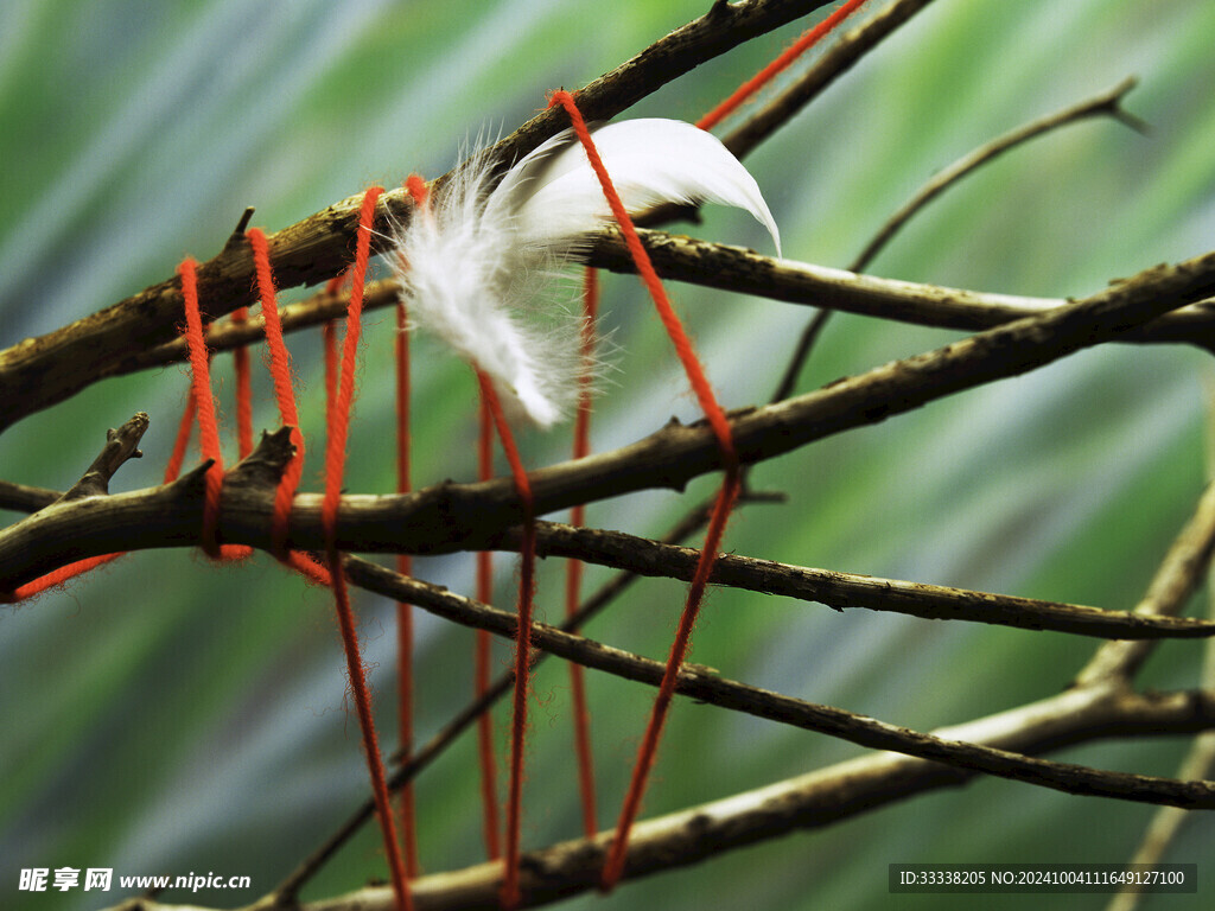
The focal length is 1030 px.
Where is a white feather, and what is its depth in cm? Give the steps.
Position in the image: (533, 236)
Endpoints: (431, 331), (700, 131)
Span in the image = sqrt((700 - 431)^2 + (331 - 131)^2) = 335 px
Real span ≈ 6.4 cm
Distance = focal length * real span / span in the image = 1030 * 6.4 / 335 = 19.7 cm
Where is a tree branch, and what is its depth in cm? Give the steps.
Position in the image: (109, 459)
Endpoints: (69, 502), (147, 415)
Span in the image = sqrt((147 - 69)^2 + (502 - 415)^2) = 117 px
Real span ≈ 2.2 cm
Distance = focal length * real span / span in the image = 1030 * 2.2 / 117 = 19.4 cm
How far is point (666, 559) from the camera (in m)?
0.186
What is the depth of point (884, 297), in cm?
25.4
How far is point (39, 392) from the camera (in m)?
0.237
